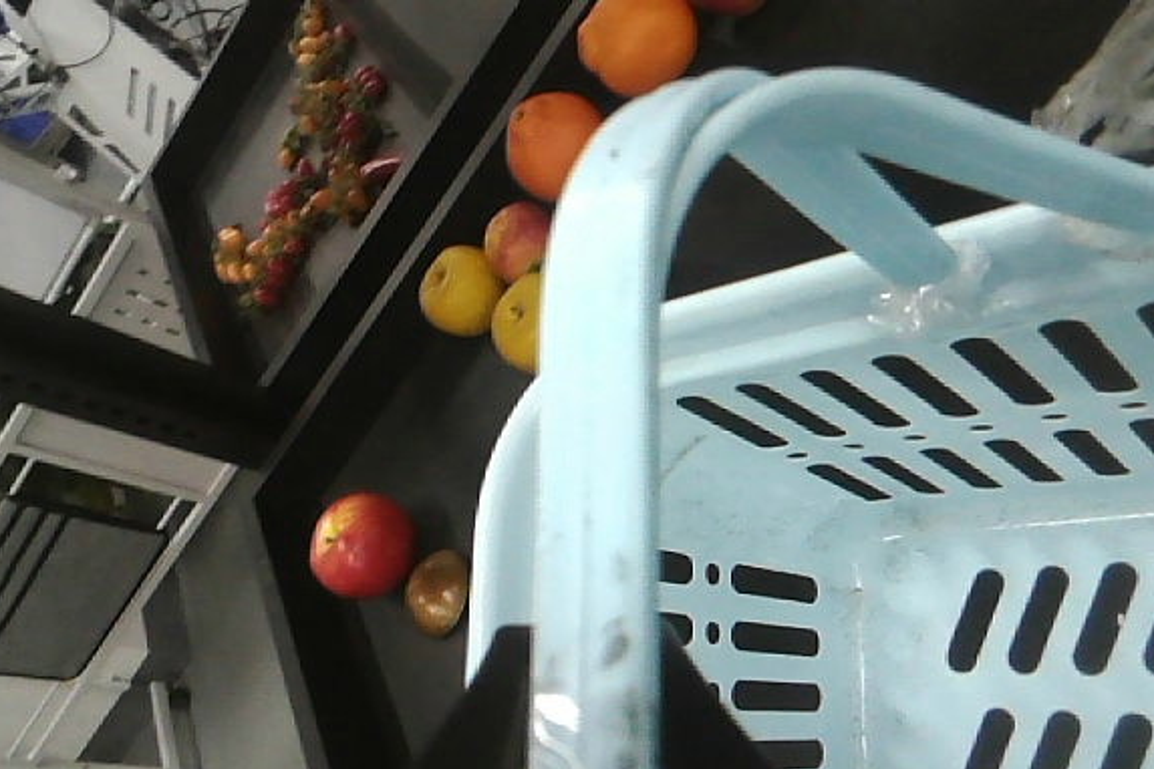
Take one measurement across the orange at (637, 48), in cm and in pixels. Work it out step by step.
Real span ≈ 9.5 cm
Edges: (579, 48), (695, 48)
Span in pixels = 695 - 579 = 116 px
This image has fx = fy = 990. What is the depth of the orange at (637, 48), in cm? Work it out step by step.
Depth = focal length × real span / span in pixels = 990 × 9.5 / 116 = 81.1 cm
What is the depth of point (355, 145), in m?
1.22
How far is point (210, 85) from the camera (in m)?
1.54
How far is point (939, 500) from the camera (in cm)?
30.4
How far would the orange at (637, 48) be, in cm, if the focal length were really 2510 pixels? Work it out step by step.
Depth = focal length × real span / span in pixels = 2510 × 9.5 / 116 = 205.6 cm
